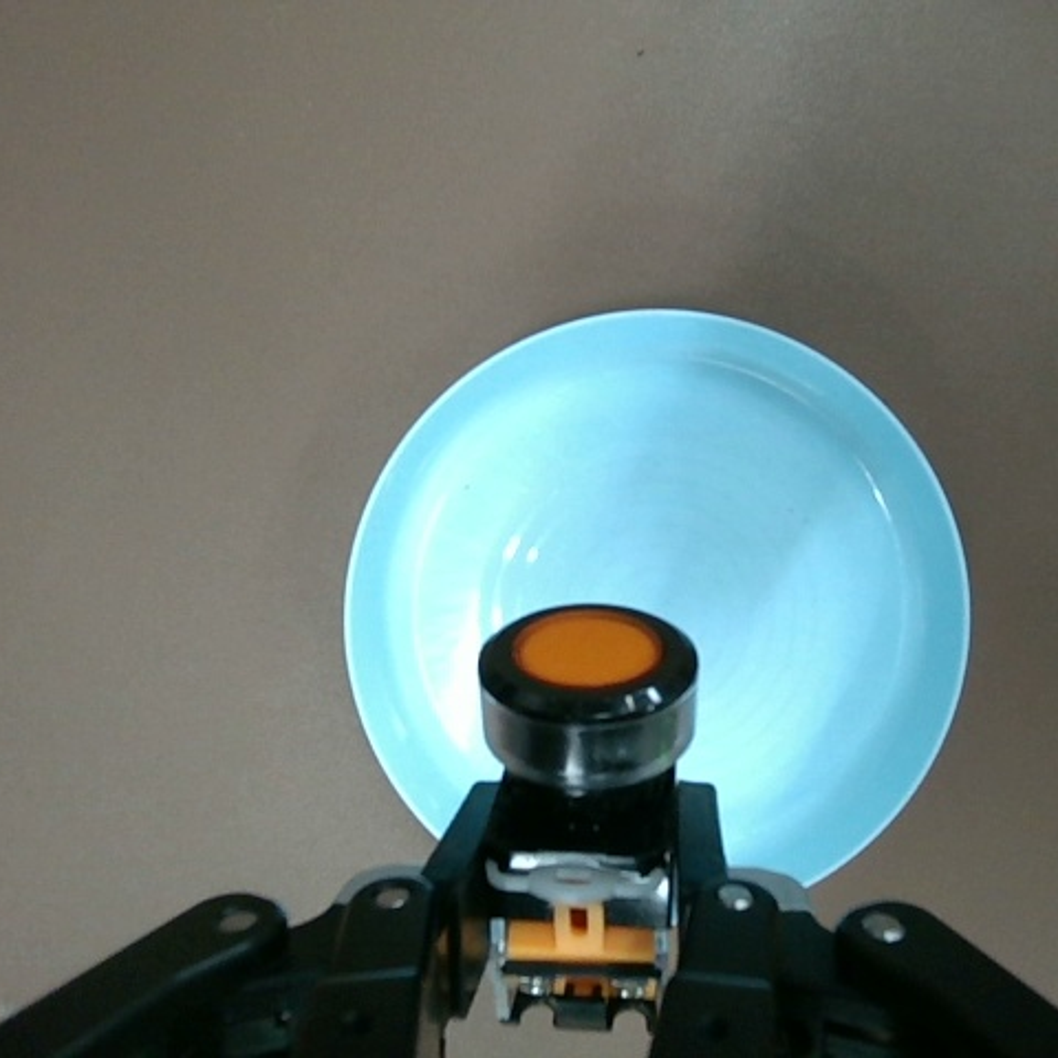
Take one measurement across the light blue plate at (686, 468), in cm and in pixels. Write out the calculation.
True size ≈ 18.2 cm
Edges: (355, 543), (966, 627)
Apparent size = √((966 − 355)² + (627 − 543)²) = 617 px
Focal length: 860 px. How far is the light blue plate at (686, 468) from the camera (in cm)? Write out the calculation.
Distance = focal length × true size / apparent size = 860 × 18.2 / 617 = 25.4 cm
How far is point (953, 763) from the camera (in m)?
0.277
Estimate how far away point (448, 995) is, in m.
0.120
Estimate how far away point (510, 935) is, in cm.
13.6
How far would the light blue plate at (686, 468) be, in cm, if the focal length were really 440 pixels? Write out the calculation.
Distance = focal length × true size / apparent size = 440 × 18.2 / 617 = 13.0 cm
